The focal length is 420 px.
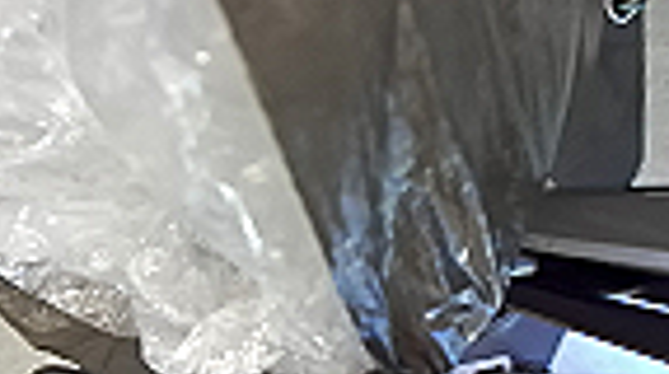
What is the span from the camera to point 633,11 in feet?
1.737

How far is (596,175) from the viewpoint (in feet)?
1.771

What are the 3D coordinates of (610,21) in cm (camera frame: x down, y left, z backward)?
(-20.1, -33.3, -53.1)

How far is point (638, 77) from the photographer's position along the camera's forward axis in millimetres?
554

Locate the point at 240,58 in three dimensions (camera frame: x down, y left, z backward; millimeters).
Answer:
(-24, 18, -81)

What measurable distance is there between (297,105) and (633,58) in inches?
24.50

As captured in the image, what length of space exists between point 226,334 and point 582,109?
0.525m

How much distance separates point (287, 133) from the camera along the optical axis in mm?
83

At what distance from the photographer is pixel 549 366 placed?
1.703ft

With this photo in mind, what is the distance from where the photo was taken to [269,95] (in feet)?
0.270

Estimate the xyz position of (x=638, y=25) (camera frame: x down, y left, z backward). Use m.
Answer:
(-0.201, -0.377, -0.547)

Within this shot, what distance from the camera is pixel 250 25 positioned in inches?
3.14

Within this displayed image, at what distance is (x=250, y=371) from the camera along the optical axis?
15.2 centimetres

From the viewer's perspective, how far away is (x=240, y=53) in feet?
0.264
